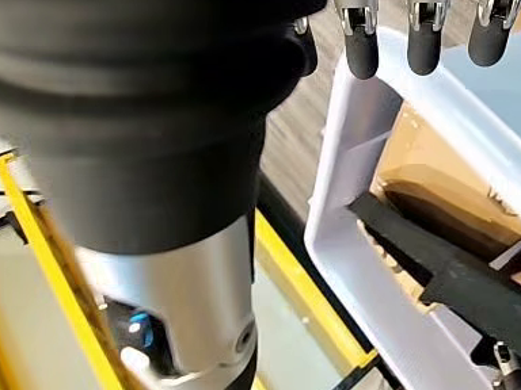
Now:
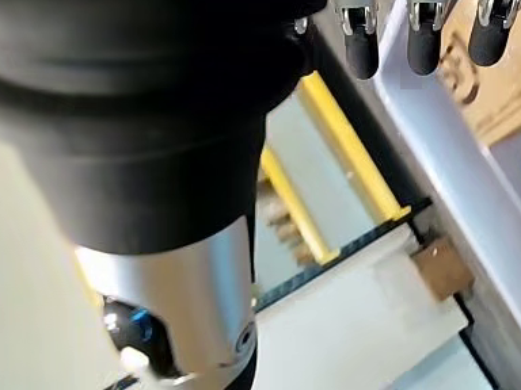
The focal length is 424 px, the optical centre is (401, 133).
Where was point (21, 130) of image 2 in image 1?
on the gripper
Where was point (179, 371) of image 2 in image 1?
on the gripper
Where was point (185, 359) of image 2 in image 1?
on the gripper
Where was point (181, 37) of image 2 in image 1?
on the gripper
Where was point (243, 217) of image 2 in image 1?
on the gripper
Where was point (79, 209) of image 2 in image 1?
on the gripper
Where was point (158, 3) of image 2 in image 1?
on the gripper
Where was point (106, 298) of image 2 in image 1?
on the gripper
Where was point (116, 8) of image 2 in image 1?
on the gripper
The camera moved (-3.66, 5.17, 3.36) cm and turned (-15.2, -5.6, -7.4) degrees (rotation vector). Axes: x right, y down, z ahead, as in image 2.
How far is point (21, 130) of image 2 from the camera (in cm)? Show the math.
In image 1: it moves with the camera, so can't triangulate
Estimated depth ≈ 5.0 cm
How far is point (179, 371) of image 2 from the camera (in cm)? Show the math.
In image 1: it moves with the camera, so can't triangulate
Estimated depth ≈ 7.2 cm
